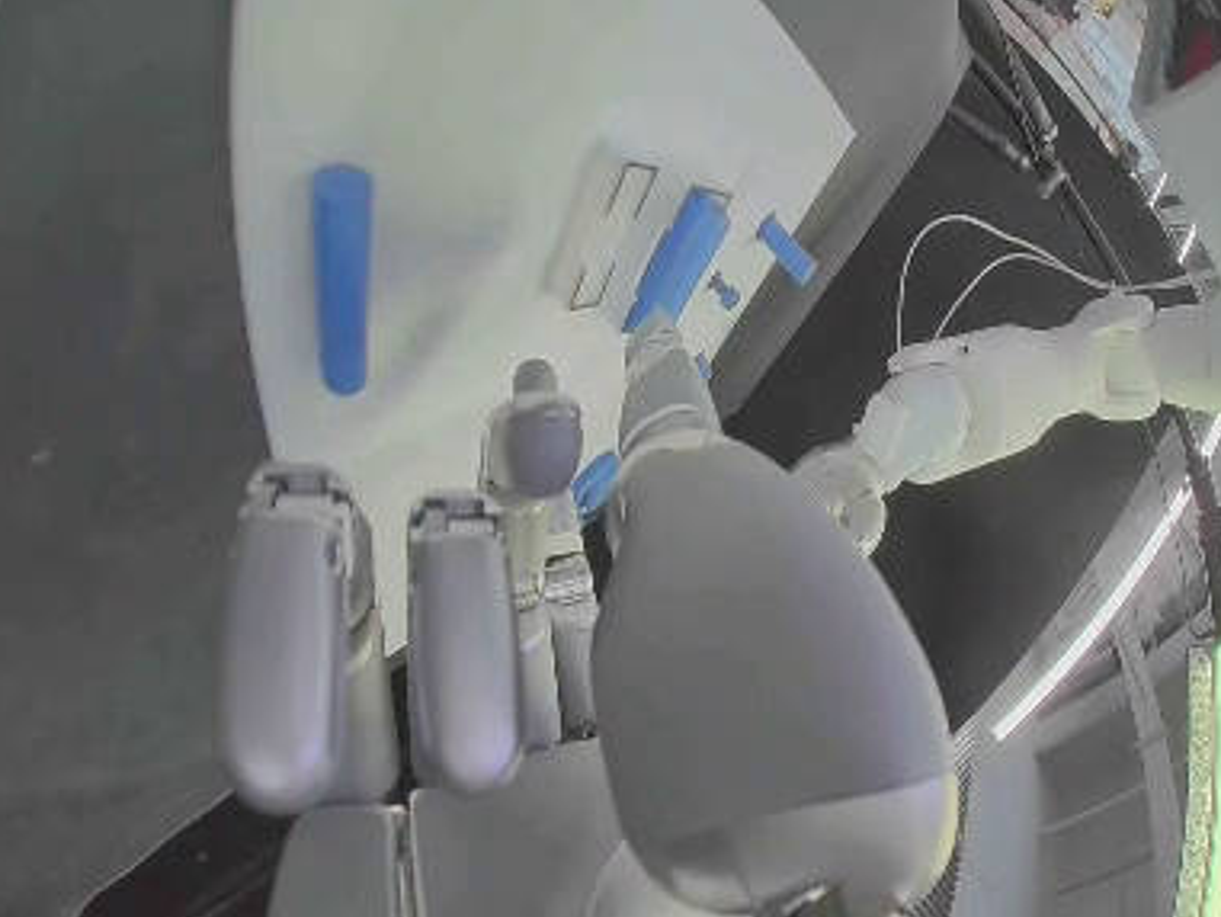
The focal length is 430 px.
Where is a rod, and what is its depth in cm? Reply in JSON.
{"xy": [344, 274], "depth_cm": 8.3}
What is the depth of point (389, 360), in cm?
13.1
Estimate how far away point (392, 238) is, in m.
0.103
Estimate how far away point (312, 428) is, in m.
0.121
